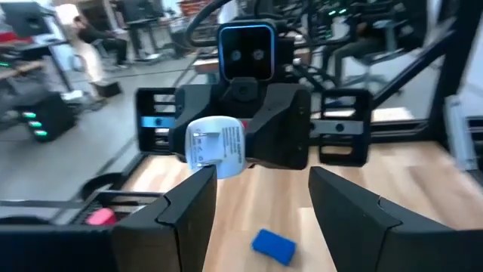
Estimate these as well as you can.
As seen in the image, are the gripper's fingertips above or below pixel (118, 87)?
below

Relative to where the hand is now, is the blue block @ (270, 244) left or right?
right

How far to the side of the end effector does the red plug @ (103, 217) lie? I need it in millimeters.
left by 268 millimeters

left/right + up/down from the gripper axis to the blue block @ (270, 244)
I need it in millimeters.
right by 32 millimeters and down by 229 millimeters

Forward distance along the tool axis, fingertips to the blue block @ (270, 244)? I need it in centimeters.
~20.3 centimeters

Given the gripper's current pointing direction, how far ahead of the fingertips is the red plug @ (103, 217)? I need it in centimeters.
~27.1 centimeters

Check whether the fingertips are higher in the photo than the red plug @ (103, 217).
yes

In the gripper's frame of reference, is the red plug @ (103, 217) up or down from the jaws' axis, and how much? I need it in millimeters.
down by 235 millimeters

